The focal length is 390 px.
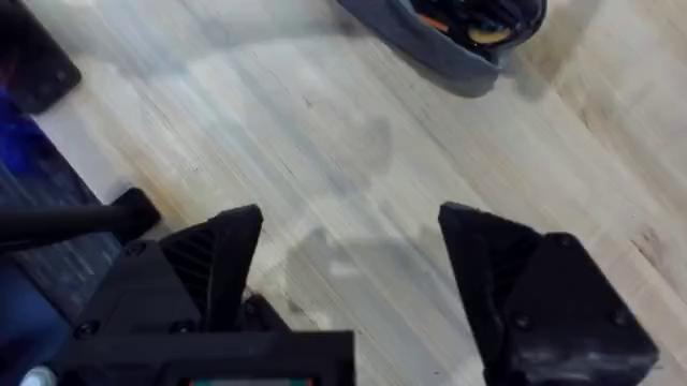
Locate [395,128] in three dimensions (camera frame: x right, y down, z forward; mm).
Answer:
(50, -64, 421)

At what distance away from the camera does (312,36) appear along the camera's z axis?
42.5 cm

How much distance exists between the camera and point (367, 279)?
0.415 m

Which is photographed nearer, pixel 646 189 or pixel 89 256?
pixel 646 189

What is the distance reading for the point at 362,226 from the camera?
1.369ft

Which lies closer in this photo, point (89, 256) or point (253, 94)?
point (253, 94)

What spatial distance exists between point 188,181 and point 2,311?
4.516 feet

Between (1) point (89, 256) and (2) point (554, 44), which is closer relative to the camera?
(2) point (554, 44)

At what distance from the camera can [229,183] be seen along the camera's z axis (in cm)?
41.9

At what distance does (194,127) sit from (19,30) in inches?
8.09

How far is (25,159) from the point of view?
1273mm

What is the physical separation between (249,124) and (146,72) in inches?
4.96

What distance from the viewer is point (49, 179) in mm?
1274

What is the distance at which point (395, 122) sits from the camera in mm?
421

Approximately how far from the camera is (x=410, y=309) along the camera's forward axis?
1.358 ft

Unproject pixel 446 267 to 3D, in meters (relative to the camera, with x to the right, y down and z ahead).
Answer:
(0.103, 0.085, 0.415)

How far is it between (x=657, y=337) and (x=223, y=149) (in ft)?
1.638

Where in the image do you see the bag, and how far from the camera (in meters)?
(429, 44), 0.385 meters
